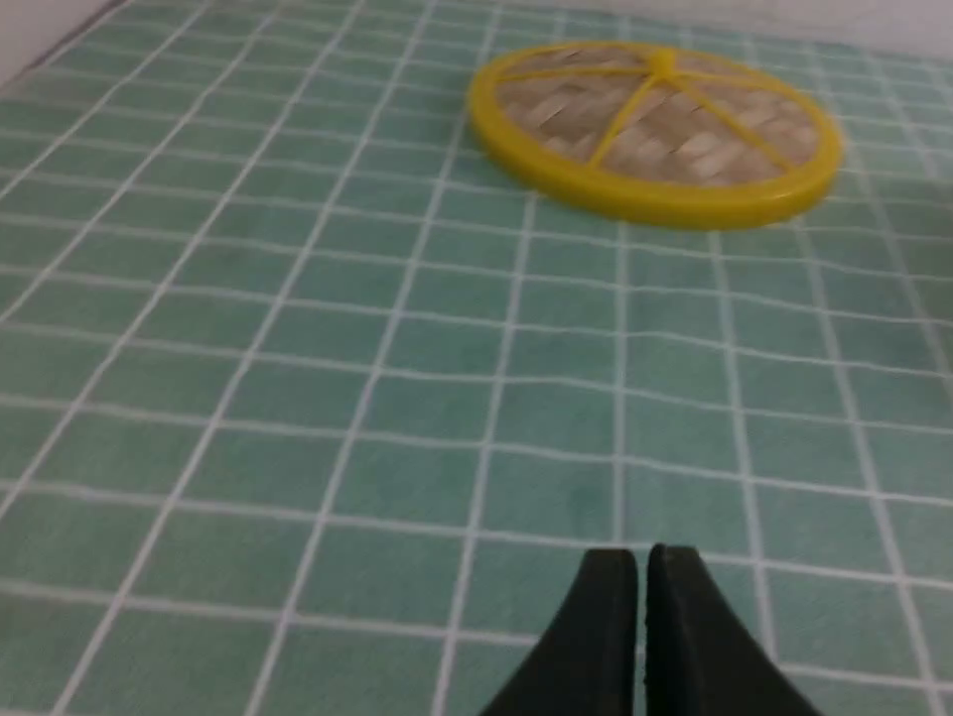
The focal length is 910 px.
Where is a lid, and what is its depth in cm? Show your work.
Pixel: (649, 132)
Endpoints: (473, 108), (837, 160)
Size in the image = sqrt((837 - 473)^2 + (160 - 108)^2) = 368 px
True size: about 20.9 cm
Depth = focal length * true size / size in the image = 910 * 20.9 / 368 = 51.7 cm
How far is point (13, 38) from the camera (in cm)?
52.4
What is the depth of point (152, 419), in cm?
32.3
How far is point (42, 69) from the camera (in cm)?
52.1
